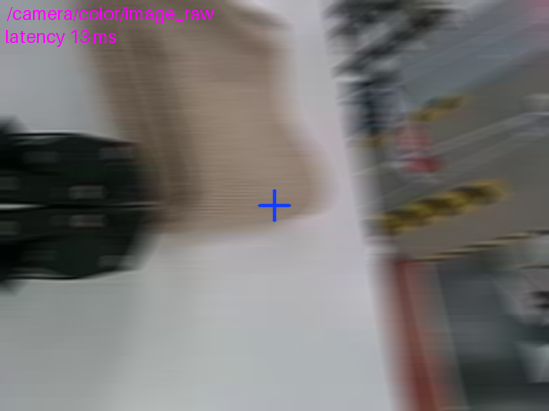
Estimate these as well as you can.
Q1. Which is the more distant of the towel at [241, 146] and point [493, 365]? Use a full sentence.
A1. Of the pair the towel at [241, 146] and point [493, 365], the one farther out is point [493, 365].

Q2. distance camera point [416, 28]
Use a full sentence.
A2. The depth at point [416, 28] is 1.98 m.

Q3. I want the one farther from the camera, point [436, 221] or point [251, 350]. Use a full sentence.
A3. When point [436, 221] and point [251, 350] are compared by camera distance, the farther is point [436, 221].

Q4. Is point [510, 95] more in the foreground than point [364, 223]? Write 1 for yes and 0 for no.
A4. 0

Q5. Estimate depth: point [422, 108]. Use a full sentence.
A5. The distance between the lens and point [422, 108] is 2.35 m.

